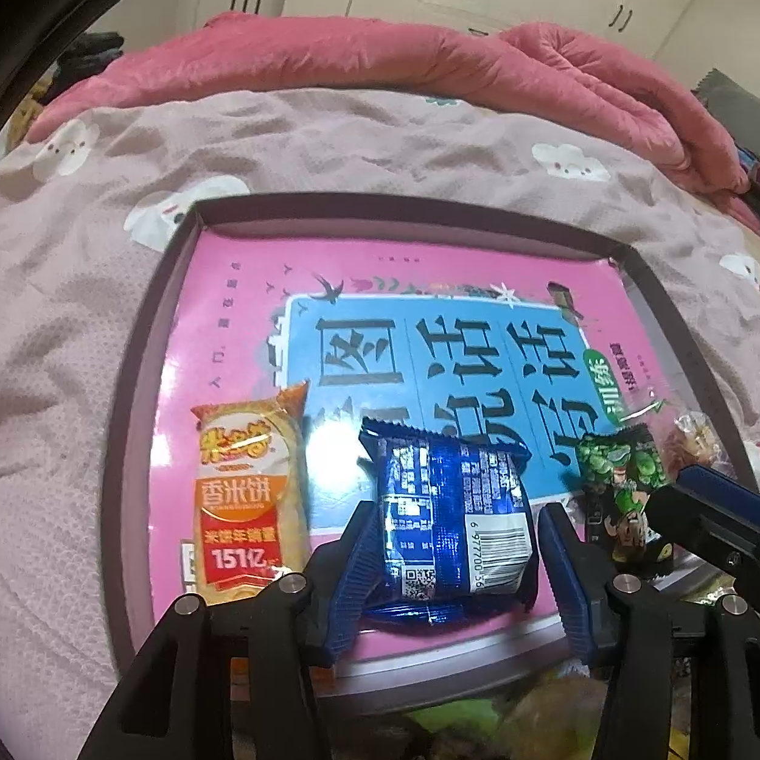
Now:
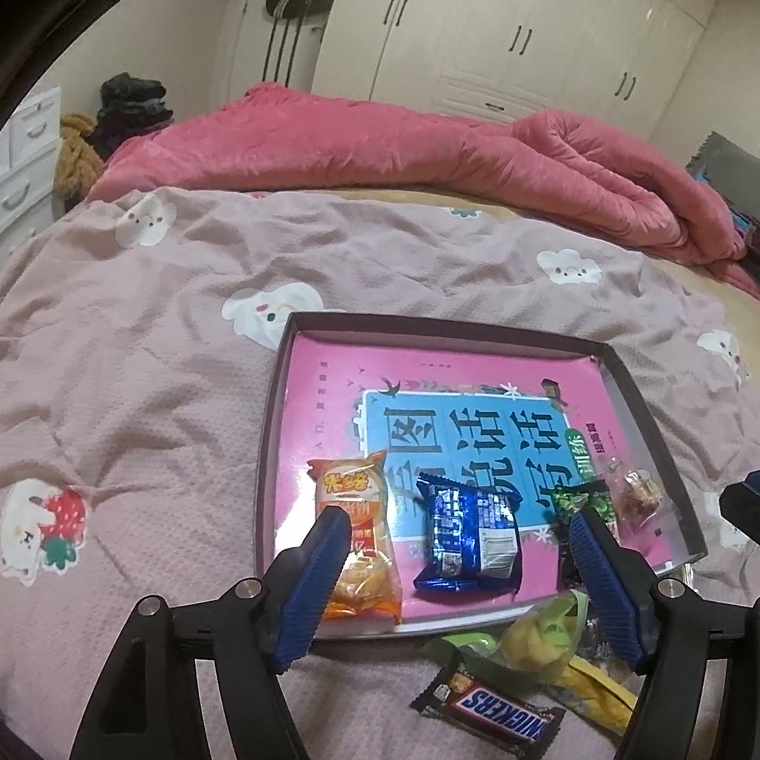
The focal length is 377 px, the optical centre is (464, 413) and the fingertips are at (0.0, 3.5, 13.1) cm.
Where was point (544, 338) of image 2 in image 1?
[549, 228]
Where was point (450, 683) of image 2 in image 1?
[427, 755]
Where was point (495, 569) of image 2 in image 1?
[494, 587]
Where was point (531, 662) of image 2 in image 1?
out of view
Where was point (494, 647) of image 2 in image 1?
[497, 722]
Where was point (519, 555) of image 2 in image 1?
[534, 559]
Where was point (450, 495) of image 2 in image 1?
[414, 456]
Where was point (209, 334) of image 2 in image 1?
[99, 249]
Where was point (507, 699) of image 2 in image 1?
out of view
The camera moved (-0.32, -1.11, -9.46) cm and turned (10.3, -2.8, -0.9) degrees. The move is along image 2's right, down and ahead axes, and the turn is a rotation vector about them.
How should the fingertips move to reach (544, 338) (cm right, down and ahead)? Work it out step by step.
Match in image 1: (549, 228)
Lens distortion: too large to triangulate
Estimated depth: about 33.8 cm
Right of the camera: about 7.4 cm
Down from the camera: about -7.0 cm
Offset = (right, down, depth) - fingertips = (7.4, -7.0, 33.8) - (0.0, 3.5, 13.1) = (7.4, -10.5, 20.7) cm
Between the fingers? no
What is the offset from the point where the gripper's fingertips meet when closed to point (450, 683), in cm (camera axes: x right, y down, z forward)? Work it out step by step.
Match in image 1: (427, 755)
Lens distortion: too large to triangulate
Estimated depth: about 16.1 cm
Right of the camera: about -0.7 cm
Down from the camera: about 14.2 cm
Offset = (right, down, depth) - fingertips = (-0.7, 14.2, 16.1) - (0.0, 3.5, 13.1) = (-0.7, 10.7, 3.0) cm
Between the fingers? no
